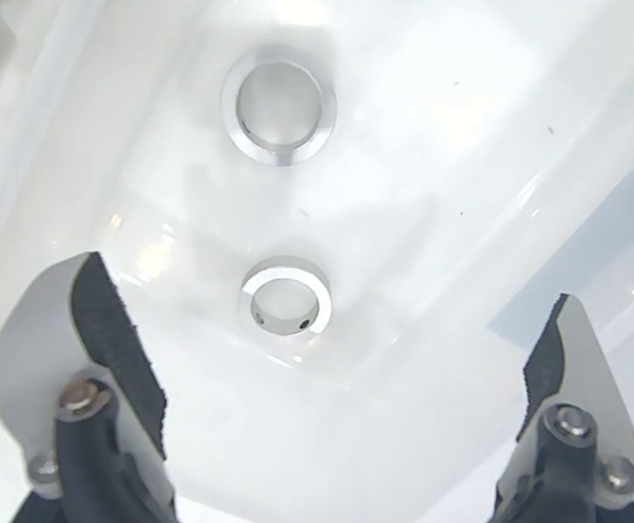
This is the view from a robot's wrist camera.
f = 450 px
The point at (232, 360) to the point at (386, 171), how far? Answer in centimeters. 13.6cm
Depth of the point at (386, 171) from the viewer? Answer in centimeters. 21.8cm
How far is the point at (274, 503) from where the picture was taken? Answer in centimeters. 27.9cm
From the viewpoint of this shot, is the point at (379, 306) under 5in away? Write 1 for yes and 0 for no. 0
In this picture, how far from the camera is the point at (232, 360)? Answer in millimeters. 256mm
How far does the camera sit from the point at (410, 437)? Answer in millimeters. 284mm
